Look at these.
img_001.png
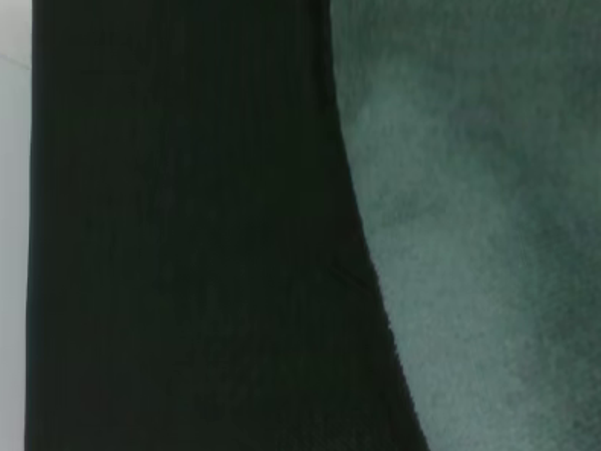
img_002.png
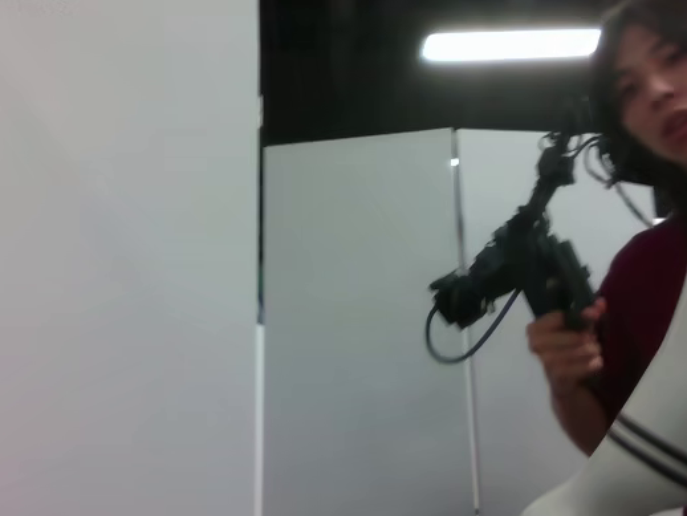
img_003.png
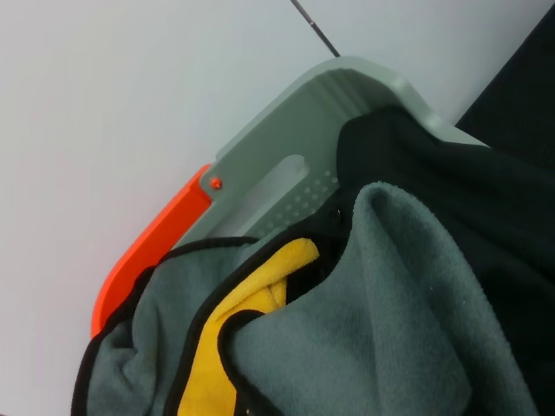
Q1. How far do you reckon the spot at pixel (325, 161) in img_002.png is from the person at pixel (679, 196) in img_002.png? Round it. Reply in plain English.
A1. Close to 75 centimeters.

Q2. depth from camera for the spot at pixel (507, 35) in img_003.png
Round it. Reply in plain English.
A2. I'd estimate 54 centimeters.

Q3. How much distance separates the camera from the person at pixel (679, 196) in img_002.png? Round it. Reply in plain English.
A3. It's roughly 106 centimeters from the lens.

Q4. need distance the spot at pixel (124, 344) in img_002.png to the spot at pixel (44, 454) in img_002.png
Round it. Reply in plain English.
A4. approx 14 centimeters

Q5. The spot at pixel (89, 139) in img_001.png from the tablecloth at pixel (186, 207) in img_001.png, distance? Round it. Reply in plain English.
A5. Just about 8 centimeters.

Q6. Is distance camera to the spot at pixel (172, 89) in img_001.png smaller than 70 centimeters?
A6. yes

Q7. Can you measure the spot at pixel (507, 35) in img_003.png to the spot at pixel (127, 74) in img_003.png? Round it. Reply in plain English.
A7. Close to 38 centimeters.

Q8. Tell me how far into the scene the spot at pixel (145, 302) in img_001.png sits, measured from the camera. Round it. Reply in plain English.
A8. Roughly 36 centimeters.

